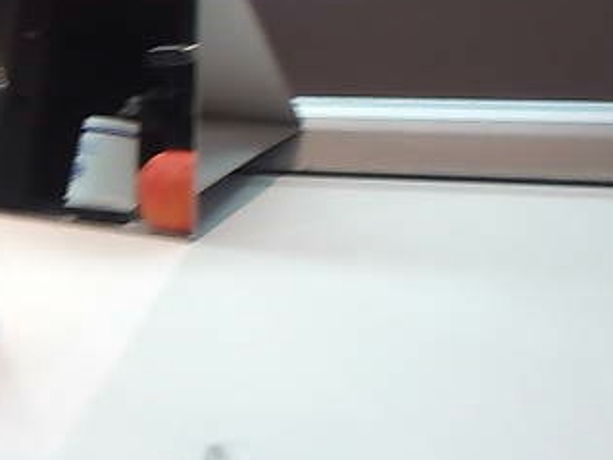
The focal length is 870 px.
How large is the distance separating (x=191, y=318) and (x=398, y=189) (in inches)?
8.20

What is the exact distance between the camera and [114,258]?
1.782 ft

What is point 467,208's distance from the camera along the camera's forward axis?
23.46 inches

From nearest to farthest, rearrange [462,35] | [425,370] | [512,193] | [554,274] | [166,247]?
[425,370], [554,274], [166,247], [512,193], [462,35]

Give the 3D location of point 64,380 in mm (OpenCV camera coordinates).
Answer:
(-118, 73, 434)

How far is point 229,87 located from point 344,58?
0.171 m

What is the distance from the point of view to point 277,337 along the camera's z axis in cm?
46.3

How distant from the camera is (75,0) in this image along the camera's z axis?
1.826ft

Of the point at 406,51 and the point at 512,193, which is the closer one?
the point at 512,193

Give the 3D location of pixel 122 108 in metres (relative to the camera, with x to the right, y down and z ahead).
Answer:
(-0.121, -0.079, 0.563)

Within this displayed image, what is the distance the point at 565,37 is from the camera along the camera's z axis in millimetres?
702

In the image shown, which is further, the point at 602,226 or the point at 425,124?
the point at 425,124

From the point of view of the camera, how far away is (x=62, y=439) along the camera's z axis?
0.394m

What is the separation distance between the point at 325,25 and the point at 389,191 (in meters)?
0.181

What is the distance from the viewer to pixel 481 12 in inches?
27.59

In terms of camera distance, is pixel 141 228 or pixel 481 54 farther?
pixel 481 54

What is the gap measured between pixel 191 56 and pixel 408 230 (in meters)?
0.178

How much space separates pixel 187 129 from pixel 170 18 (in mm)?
71

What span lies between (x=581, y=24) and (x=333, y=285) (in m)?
0.340

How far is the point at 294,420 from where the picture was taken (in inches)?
15.89

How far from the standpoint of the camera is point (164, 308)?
491 mm

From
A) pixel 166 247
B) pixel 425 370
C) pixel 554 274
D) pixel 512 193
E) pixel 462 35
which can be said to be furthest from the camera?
pixel 462 35

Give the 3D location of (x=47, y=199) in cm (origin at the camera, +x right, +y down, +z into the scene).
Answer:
(-17.7, -2.1, 59.3)
